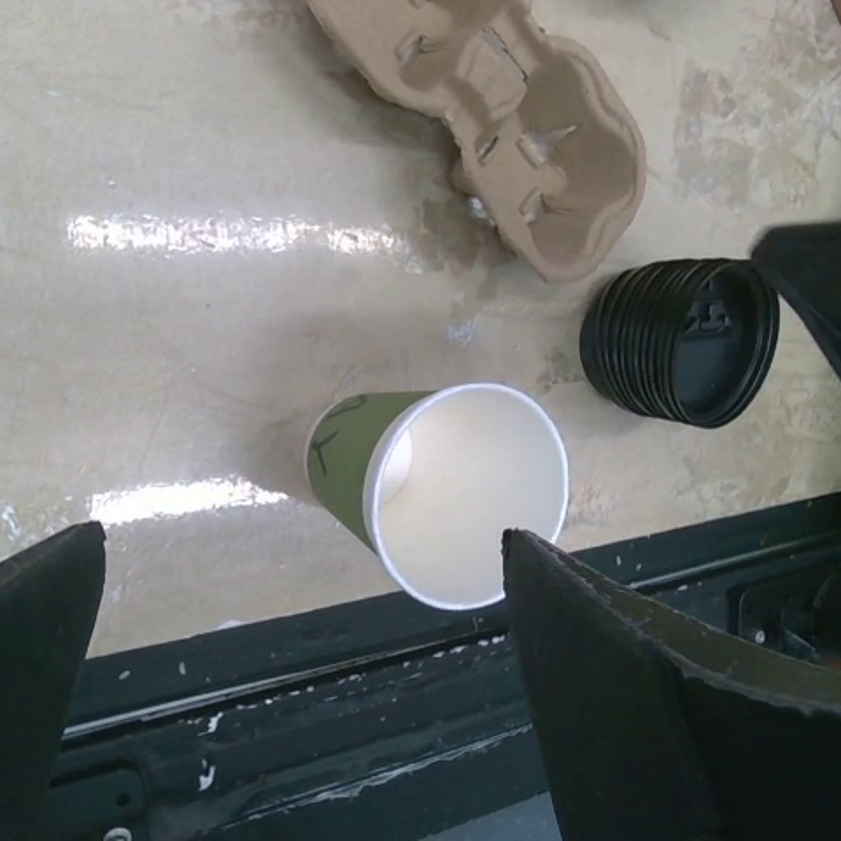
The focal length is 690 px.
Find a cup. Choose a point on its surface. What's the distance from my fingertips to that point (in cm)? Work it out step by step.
Where the fingertips would meet: at (301, 539), depth ~ 14.8 cm
Cup: at (426, 473), depth ~ 35.8 cm
Forward = object depth - fingertip depth = 35.8 - 14.8 = 21.0 cm
Right of the fingertips ~ 5.4 cm
Down from the fingertips ~ 0.1 cm
Total distance = sqrt(forward**2 + right**2 + down**2) = sqrt(21.0**2 + 5.4**2 + 0.1**2) = 21.7 cm
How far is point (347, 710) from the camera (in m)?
0.37
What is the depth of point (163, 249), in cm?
30.9
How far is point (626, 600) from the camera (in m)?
0.10
